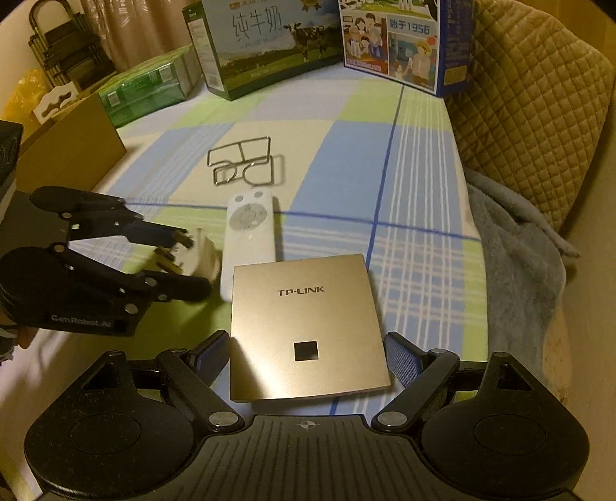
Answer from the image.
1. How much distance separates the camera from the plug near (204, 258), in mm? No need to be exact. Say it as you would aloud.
one hundred ninety-six millimetres
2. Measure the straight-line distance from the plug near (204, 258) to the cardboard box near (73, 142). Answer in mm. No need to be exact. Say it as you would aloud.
three hundred thirty-eight millimetres
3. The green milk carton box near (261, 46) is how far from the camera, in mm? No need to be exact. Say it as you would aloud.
three hundred eighty-nine millimetres
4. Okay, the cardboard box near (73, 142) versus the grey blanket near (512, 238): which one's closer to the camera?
the cardboard box
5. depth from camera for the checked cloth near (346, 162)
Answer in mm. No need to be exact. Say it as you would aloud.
two hundred eighty-two millimetres
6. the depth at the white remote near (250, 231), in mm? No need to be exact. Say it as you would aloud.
two hundred twenty-five millimetres
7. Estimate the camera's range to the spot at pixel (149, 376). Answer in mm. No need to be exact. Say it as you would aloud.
seventy-nine millimetres
